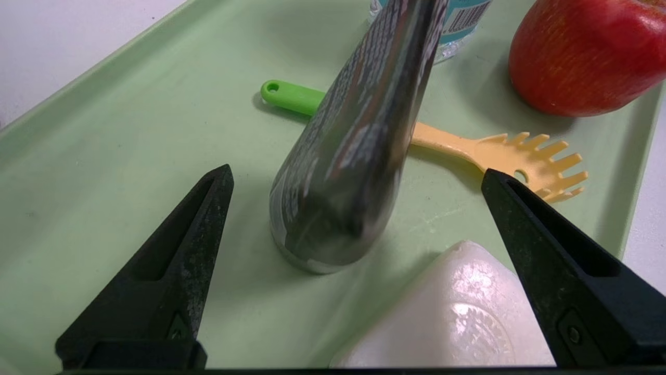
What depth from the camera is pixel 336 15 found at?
0.713ft

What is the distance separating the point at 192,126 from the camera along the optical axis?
0.17 meters

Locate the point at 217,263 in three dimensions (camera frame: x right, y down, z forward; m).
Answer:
(-0.050, 0.032, 0.147)

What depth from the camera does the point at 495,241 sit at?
173mm

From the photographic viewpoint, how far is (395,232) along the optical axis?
166mm

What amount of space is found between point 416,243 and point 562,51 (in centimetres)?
12.3

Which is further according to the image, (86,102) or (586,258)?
(86,102)

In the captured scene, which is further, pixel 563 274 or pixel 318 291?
pixel 318 291

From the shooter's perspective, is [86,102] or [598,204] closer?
[86,102]

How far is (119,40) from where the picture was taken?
0.613 ft

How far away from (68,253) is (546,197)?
0.23 meters

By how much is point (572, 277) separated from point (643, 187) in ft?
0.62

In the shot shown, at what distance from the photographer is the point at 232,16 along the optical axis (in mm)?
203

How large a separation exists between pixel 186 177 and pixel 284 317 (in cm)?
8.0

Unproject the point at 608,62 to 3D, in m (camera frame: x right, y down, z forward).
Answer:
(0.132, -0.061, 0.159)

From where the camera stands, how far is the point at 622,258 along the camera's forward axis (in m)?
0.18

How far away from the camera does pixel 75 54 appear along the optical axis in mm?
179
